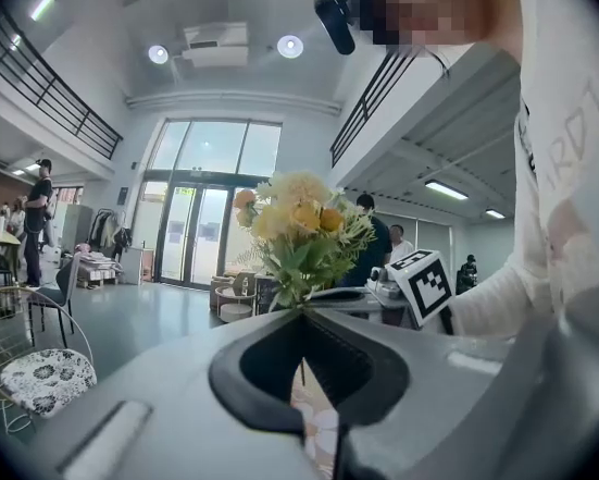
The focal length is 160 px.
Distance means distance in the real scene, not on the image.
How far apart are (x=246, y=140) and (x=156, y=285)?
3.964 meters

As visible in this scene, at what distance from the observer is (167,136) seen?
3.272m

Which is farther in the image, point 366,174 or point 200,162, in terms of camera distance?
point 200,162

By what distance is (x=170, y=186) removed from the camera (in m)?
3.217

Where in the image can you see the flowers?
(298, 231)

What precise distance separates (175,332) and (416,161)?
142.38 inches

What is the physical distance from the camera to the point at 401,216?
3709 mm

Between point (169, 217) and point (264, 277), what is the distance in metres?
3.141

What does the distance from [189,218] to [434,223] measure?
640.0 centimetres

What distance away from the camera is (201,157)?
3.390 m

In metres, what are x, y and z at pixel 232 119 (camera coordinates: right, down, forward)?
(-1.778, -3.138, 3.468)

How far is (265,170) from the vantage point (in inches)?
139.37

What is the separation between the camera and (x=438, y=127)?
1296 millimetres

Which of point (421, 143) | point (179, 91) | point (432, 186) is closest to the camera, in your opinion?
point (421, 143)

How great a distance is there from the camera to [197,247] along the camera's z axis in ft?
10.847

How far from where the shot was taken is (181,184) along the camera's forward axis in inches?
129.66

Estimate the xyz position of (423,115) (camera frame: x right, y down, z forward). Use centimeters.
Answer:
(113.7, -110.8, 103.8)

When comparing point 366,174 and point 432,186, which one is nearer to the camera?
point 432,186
